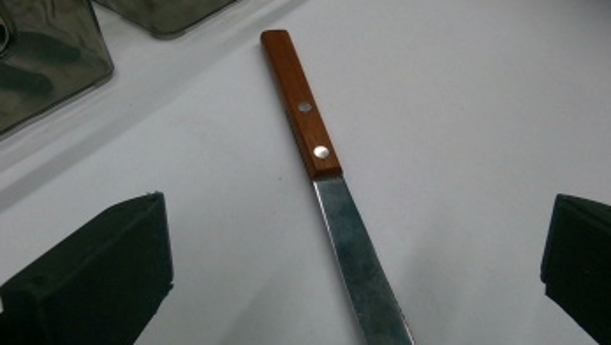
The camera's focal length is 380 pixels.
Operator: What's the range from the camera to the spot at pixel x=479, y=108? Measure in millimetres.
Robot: 196 millimetres
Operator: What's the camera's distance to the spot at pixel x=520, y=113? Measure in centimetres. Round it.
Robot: 20 centimetres
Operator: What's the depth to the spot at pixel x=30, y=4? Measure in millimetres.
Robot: 142 millimetres
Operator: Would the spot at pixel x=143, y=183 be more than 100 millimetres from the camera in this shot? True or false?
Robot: true
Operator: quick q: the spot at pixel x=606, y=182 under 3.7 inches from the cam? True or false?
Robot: false
